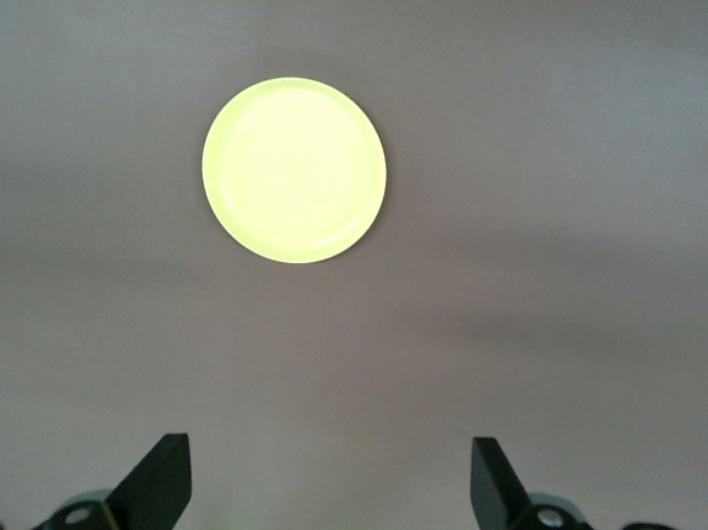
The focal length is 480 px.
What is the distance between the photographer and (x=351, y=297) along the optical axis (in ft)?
1.775

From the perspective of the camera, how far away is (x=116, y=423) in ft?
1.956

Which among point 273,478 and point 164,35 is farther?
point 273,478

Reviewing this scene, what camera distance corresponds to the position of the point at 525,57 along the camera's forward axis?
18.28 inches

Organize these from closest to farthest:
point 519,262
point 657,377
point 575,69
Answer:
point 575,69 < point 519,262 < point 657,377

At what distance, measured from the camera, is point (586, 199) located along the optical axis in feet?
1.650

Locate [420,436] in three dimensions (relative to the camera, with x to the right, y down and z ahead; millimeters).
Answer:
(84, 215, 592)

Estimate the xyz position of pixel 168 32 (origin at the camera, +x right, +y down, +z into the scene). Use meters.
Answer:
(-0.178, -0.223, 0.466)

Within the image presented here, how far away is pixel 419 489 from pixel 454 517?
6.7 centimetres

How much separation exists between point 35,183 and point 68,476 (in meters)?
0.379

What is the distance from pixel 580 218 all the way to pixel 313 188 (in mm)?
288

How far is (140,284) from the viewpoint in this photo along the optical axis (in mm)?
542

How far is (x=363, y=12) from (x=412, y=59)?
0.205 ft

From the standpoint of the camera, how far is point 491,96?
47.6cm

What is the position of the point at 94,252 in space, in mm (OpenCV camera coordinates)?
(-285, -14, 532)

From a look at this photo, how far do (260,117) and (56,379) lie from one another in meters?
0.401

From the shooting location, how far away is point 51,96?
1.592 feet

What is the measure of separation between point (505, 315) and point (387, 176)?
0.210 metres

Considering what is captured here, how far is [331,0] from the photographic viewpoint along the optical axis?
45.5 centimetres

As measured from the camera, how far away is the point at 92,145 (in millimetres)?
498

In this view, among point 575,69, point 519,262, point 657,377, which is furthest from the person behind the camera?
point 657,377

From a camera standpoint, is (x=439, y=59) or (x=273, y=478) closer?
(x=439, y=59)

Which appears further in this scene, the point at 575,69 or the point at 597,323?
the point at 597,323
